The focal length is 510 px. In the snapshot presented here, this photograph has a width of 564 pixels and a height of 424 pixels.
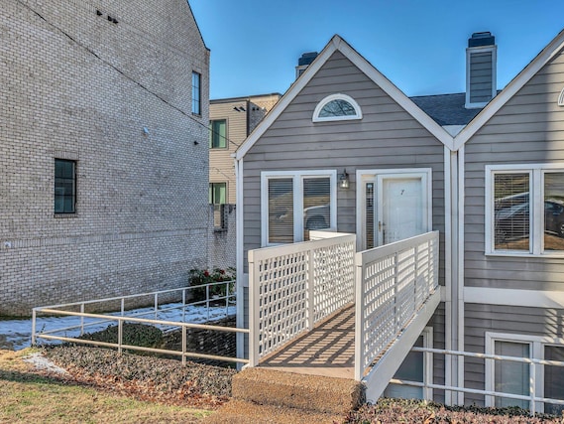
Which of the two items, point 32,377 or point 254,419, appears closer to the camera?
point 254,419

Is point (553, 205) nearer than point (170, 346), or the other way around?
point (553, 205)

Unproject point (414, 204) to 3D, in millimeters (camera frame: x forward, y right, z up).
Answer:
(9756, 2530, 152)

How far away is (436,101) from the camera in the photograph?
43.1ft

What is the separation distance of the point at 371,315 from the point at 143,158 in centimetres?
1210

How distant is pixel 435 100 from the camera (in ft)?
43.5

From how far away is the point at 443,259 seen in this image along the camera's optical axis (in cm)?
940

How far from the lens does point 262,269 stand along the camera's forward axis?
5.35 meters

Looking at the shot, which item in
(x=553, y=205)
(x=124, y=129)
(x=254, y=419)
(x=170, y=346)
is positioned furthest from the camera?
(x=124, y=129)

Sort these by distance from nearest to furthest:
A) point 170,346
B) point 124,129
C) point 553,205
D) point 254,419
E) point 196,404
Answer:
point 254,419 < point 196,404 < point 553,205 < point 170,346 < point 124,129

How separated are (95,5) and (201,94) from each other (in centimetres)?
555

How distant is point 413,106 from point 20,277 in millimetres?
9457

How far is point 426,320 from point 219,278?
10967 mm

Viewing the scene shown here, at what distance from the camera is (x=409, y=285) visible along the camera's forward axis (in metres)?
6.97

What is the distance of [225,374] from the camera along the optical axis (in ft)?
20.7

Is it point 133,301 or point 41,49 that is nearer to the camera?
point 41,49

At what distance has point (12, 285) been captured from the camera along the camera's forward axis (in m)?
11.4

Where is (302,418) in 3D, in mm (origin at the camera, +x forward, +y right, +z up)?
(4550, 185, -1845)

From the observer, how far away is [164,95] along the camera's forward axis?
1679 cm

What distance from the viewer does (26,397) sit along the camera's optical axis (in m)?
5.66

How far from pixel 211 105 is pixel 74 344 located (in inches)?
756

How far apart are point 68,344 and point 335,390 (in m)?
5.41

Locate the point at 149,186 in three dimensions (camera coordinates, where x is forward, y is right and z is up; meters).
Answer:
(15.90, -4.19, 0.81)
